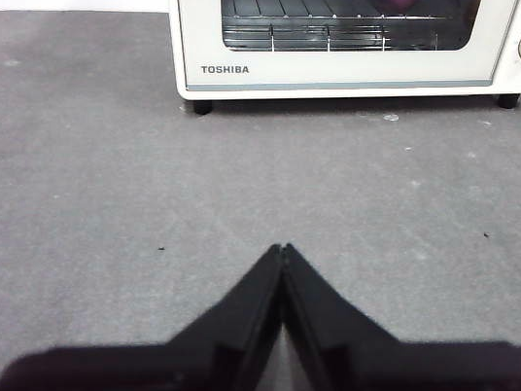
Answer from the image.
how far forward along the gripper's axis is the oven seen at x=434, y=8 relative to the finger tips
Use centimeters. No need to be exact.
30 cm.
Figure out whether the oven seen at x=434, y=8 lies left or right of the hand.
Right.
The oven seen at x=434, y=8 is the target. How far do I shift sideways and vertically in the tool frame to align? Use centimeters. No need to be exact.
Right: 13 cm / up: 7 cm.
